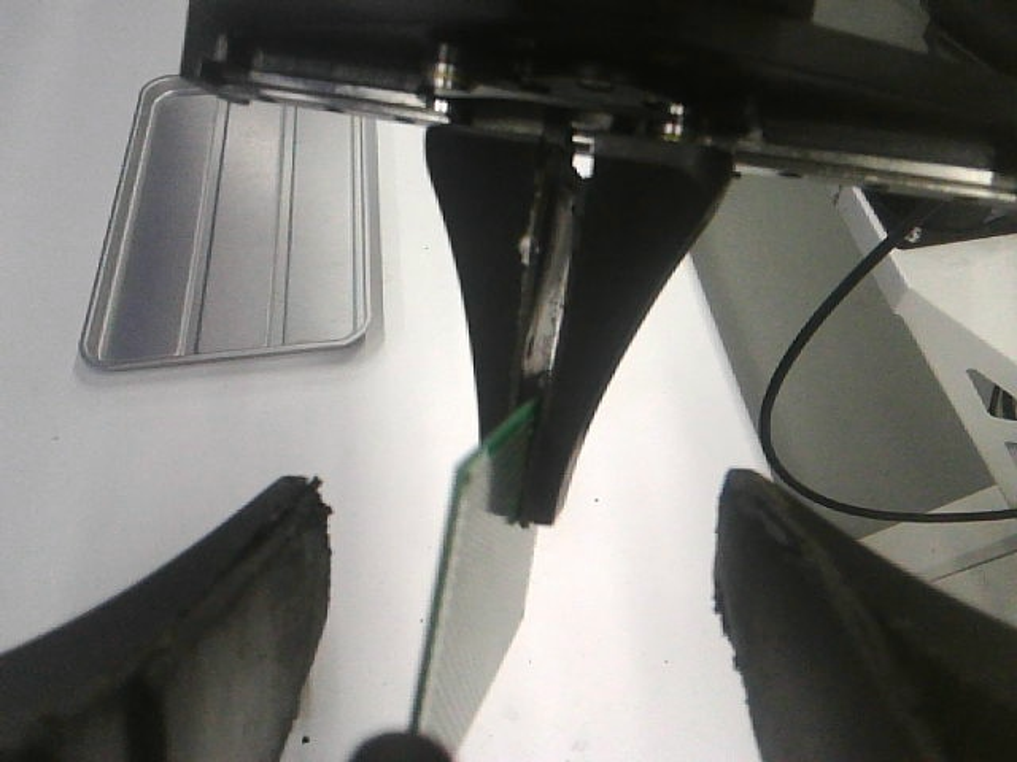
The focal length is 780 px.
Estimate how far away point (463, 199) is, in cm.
13.0
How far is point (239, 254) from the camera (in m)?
0.441
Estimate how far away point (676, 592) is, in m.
0.332
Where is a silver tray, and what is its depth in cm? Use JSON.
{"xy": [245, 218], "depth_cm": 45.8}
